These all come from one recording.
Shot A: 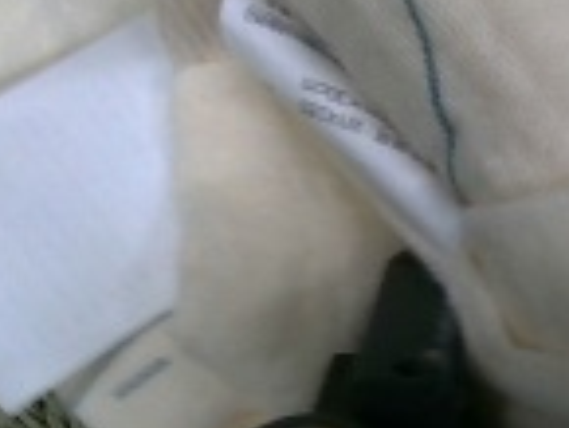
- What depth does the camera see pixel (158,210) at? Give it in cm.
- The camera is separated from pixel (158,210) by 10.0 centimeters.
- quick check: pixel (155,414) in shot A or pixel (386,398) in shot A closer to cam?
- Of pixel (386,398) in shot A and pixel (155,414) in shot A, the one nearer the lens is pixel (386,398) in shot A.
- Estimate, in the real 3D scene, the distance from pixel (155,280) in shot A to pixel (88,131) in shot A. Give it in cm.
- From pixel (155,280) in shot A to pixel (88,131) in shot A it is 1.8 centimeters.
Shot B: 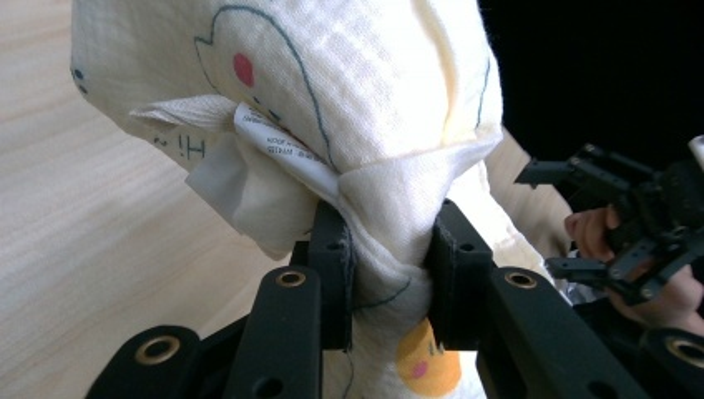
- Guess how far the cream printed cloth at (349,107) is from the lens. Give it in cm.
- The cream printed cloth at (349,107) sits 7.8 centimeters from the camera.
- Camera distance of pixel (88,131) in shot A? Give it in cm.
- The camera is separated from pixel (88,131) in shot A by 10.2 centimeters.
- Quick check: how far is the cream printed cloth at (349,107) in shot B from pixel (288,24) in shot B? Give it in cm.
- The segment joining the cream printed cloth at (349,107) in shot B and pixel (288,24) in shot B has a length of 2.2 centimeters.
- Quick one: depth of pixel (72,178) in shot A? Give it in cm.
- Pixel (72,178) in shot A appears at a camera distance of 10.2 centimeters.
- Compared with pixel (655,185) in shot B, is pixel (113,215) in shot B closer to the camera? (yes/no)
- yes
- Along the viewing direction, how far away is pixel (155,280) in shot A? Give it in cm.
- Measured from the camera, pixel (155,280) in shot A is 10.1 centimeters away.
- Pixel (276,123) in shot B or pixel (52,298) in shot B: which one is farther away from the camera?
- For pixel (276,123) in shot B versus pixel (52,298) in shot B, the deeper object is pixel (52,298) in shot B.
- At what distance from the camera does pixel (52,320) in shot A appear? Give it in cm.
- Pixel (52,320) in shot A is at a depth of 11.0 centimeters.
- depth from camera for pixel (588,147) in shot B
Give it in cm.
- From where the picture was taken, pixel (588,147) in shot B is about 30.9 centimeters away.
